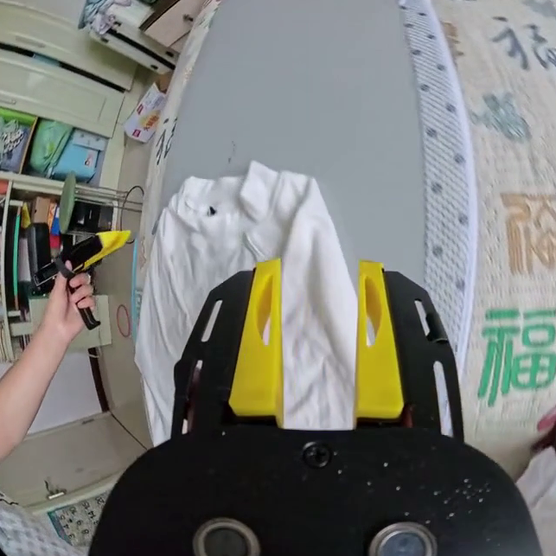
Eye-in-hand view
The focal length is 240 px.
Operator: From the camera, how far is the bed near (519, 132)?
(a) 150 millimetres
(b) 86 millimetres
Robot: a
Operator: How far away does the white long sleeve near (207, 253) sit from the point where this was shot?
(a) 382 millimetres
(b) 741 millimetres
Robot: a
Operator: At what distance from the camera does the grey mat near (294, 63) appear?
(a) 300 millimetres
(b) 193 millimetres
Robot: a
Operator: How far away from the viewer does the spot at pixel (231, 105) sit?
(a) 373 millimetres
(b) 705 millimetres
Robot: a
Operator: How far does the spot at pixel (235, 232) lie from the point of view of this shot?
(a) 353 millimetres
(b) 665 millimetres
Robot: a
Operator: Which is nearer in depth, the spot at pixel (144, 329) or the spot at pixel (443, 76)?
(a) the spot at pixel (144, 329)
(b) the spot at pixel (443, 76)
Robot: b
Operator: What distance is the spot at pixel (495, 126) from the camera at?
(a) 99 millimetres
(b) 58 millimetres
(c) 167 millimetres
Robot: c
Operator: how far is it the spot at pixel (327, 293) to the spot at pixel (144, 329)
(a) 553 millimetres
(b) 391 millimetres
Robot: b
